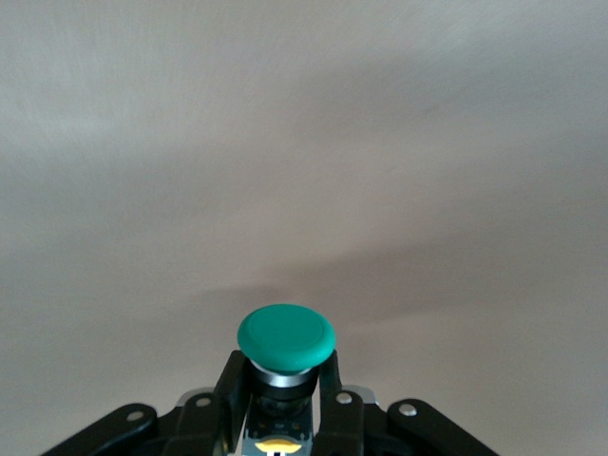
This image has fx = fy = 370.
what is distance of the green cap at pixel column 286, row 336 to the camera Roughly 13.7 cm.
Find the distance between the surface at column 94, row 157 and the camera. Looks like 16.9 cm.
camera to the surface at column 381, row 213 distance pls About 18.7 cm.
Say the depth of the surface at column 22, row 72. Its depth is about 15.5 cm.
What is the direct line distance between the surface at column 22, row 72 and the green cap at pixel column 286, row 336? They're about 15.6 cm apart.
